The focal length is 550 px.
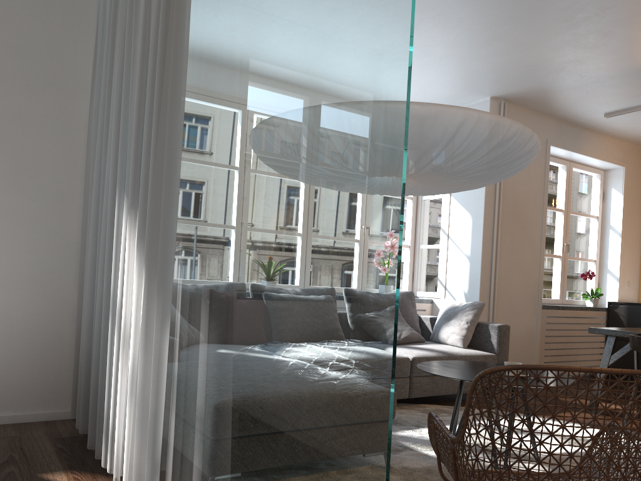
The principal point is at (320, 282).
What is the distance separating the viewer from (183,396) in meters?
1.98

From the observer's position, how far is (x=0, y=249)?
3.17 metres

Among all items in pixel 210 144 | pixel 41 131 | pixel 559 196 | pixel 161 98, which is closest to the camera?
pixel 210 144

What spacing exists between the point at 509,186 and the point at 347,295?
4.81 metres

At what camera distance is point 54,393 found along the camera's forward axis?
3.33m

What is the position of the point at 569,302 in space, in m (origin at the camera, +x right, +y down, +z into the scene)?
(2.91, 0.24, 6.46)

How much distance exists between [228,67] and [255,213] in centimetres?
56

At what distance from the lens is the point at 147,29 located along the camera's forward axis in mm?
2266

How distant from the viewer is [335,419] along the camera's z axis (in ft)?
3.84

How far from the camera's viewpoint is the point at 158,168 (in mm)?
1898

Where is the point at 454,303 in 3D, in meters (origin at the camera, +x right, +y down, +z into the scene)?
(1.20, 0.19, 4.98)

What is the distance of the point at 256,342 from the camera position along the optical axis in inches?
59.3

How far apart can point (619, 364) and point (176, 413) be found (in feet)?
19.0

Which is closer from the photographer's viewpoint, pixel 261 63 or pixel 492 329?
pixel 261 63

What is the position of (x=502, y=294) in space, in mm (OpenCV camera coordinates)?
(1800, 124, 5481)

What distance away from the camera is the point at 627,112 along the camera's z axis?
5.44 m

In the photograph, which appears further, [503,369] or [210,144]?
[210,144]

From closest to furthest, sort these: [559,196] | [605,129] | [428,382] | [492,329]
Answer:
[428,382], [492,329], [605,129], [559,196]

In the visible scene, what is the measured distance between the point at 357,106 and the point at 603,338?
6.25 meters

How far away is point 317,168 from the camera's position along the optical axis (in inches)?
50.5

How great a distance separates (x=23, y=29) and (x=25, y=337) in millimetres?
1783

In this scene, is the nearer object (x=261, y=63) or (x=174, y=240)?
(x=261, y=63)

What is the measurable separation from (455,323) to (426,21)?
7.89 ft
